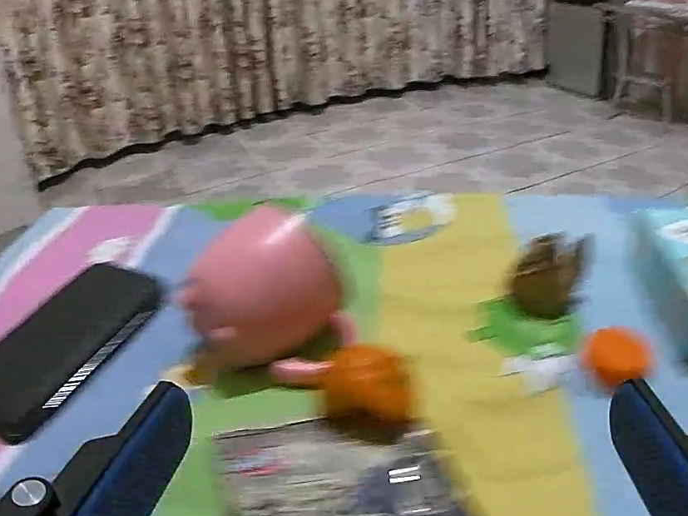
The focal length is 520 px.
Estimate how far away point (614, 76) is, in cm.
246.0
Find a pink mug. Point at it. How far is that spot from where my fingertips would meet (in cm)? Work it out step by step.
Where the fingertips would meet: at (396, 376), depth ≈ 13.1 cm
Pink mug: at (265, 288), depth ≈ 24.6 cm
Ahead = object depth − fingertip depth = 24.6 − 13.1 = 11.5 cm
Right of the fingertips ≈ -6.4 cm
Down from the fingertips ≈ -1.2 cm
Distance = √(ahead² + right² + down²) = √(11.5² + (-6.4)² + (-1.2)²) = 13.2 cm
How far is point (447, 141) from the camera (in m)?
1.968
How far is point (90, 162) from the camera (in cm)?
197.9
